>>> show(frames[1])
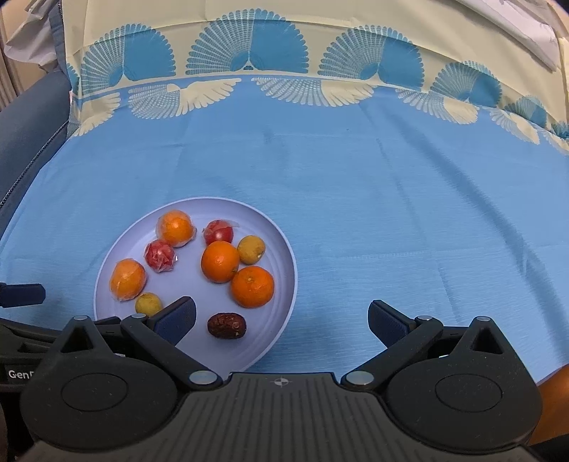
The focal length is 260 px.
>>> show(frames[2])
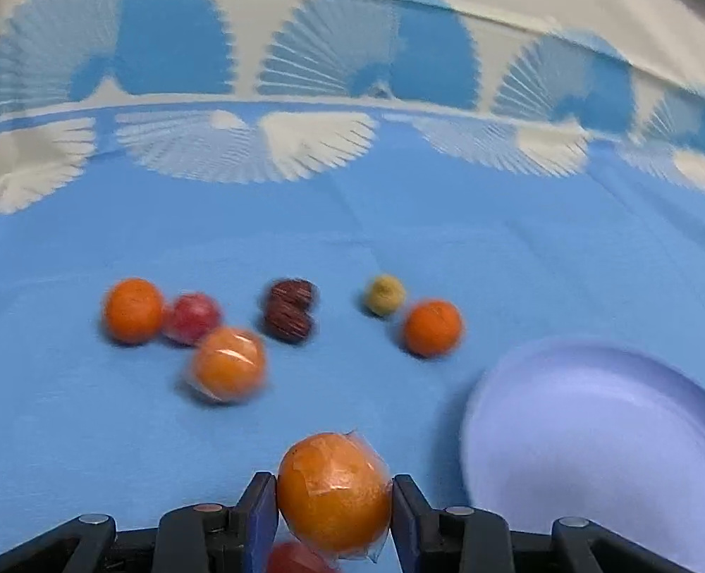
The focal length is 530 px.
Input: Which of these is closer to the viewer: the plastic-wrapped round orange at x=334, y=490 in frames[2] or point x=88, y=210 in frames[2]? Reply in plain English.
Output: Looking at the plastic-wrapped round orange at x=334, y=490 in frames[2] and point x=88, y=210 in frames[2], what sits nearer the lens is the plastic-wrapped round orange at x=334, y=490 in frames[2].
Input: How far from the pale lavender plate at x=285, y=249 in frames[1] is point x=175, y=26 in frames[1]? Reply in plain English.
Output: The 3D distance between point x=175, y=26 in frames[1] and the pale lavender plate at x=285, y=249 in frames[1] comes to 21.9 inches.
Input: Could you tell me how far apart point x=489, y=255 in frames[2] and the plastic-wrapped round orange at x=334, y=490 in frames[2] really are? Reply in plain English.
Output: The distance from point x=489, y=255 in frames[2] to the plastic-wrapped round orange at x=334, y=490 in frames[2] is 12.1 inches.
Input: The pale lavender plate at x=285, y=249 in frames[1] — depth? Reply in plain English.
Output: The estimated depth of the pale lavender plate at x=285, y=249 in frames[1] from the camera is 9.5 inches.
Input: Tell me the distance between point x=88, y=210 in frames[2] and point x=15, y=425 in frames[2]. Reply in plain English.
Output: Measured in 3D, the distance from point x=88, y=210 in frames[2] to point x=15, y=425 in frames[2] is 9.0 inches.
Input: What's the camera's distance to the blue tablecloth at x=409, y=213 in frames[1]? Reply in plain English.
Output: The camera is separated from the blue tablecloth at x=409, y=213 in frames[1] by 11.7 inches.
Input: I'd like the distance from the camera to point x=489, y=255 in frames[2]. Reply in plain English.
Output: In camera coordinates, point x=489, y=255 in frames[2] has a depth of 16.0 inches.
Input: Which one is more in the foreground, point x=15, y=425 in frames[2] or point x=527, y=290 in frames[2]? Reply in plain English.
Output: The nearer to the camera, of point x=15, y=425 in frames[2] and point x=527, y=290 in frames[2], is point x=15, y=425 in frames[2].
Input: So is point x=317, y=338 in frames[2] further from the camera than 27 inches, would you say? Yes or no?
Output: no
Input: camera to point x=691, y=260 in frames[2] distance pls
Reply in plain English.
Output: Point x=691, y=260 in frames[2] has a depth from the camera of 17.9 inches.
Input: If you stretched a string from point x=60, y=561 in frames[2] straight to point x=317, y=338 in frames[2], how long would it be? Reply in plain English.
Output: Measured point to point, point x=60, y=561 in frames[2] and point x=317, y=338 in frames[2] are 9.6 inches apart.
